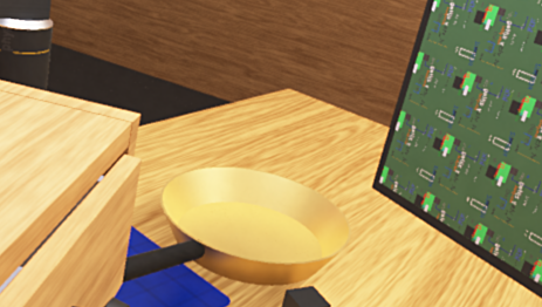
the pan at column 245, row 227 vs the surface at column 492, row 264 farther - the pan at column 245, row 227
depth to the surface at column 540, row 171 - 54.6 centimetres
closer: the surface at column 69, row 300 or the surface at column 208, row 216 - the surface at column 69, row 300
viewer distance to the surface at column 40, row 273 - 28.1 centimetres
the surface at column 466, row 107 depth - 59.8 centimetres
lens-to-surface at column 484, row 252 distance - 59.6 centimetres
